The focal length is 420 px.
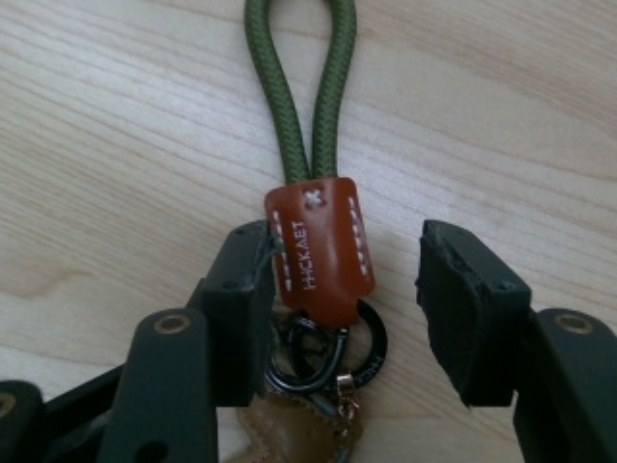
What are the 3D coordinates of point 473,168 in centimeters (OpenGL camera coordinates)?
(4.9, 1.9, -12.4)

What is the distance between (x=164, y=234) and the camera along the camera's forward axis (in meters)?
0.12

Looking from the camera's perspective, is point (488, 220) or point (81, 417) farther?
point (488, 220)

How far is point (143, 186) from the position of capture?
120 millimetres

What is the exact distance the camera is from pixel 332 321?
11.0cm

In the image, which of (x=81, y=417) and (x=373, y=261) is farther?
(x=373, y=261)

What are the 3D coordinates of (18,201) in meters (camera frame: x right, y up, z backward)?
(-0.082, 0.008, -0.119)

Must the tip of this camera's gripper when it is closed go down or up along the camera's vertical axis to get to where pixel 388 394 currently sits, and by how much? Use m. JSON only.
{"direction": "down", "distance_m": 0.041}

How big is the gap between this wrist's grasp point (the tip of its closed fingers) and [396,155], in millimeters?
35

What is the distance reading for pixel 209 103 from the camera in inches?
4.77

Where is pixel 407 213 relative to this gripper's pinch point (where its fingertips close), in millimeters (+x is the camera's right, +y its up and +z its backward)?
(19, 12, -11)

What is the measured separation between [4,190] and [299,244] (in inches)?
3.38

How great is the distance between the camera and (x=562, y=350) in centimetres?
6.1

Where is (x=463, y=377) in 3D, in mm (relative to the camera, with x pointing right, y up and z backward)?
(28, -27, -76)

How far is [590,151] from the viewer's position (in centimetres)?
12.5

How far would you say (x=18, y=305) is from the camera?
0.388 feet

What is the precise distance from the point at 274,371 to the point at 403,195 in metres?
0.06

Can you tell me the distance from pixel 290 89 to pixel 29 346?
0.10m

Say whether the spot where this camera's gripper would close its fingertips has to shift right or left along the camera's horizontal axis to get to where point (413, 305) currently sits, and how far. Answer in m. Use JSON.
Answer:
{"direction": "right", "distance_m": 0.021}

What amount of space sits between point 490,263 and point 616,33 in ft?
0.34

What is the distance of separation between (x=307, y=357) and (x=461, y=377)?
0.05m

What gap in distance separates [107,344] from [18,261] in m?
0.03

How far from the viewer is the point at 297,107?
0.400 feet

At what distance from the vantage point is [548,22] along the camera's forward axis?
12.5 cm
